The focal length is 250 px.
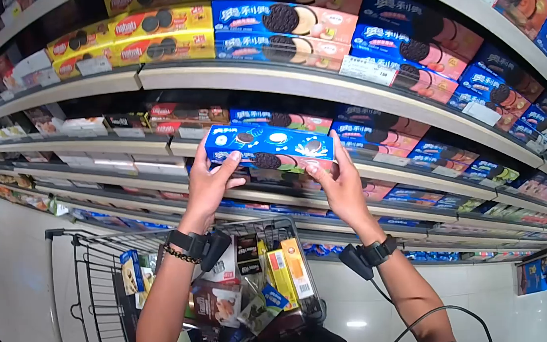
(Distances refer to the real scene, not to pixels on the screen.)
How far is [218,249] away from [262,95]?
0.291 metres

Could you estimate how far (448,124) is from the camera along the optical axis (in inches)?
15.10

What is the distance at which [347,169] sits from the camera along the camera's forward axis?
1.219 feet

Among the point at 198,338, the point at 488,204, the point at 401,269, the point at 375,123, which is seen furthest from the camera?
the point at 488,204

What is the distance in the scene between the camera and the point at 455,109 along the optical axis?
0.372 m

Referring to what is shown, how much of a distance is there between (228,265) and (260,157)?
0.470 metres

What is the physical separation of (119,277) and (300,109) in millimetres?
795

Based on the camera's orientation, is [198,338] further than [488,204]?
No

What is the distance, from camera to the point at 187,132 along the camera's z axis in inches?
21.87

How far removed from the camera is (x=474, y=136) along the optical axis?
1.313 feet

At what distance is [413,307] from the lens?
0.954 ft

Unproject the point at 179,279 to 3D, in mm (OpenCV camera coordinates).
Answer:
(-139, 151, 311)

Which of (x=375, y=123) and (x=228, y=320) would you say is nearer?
(x=375, y=123)

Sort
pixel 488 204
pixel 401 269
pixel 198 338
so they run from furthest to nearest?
pixel 488 204, pixel 198 338, pixel 401 269

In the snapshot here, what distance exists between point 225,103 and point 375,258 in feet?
1.313

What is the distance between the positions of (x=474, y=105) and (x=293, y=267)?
659 mm

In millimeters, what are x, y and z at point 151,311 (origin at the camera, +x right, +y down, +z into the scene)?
(-179, 193, 277)

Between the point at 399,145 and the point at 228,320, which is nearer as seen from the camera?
the point at 399,145

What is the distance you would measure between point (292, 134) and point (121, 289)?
765mm

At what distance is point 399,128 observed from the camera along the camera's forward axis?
1.531 feet

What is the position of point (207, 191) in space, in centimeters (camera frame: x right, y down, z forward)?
(-9.8, 2.9, 35.5)

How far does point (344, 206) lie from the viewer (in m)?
0.357

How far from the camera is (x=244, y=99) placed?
47.3cm
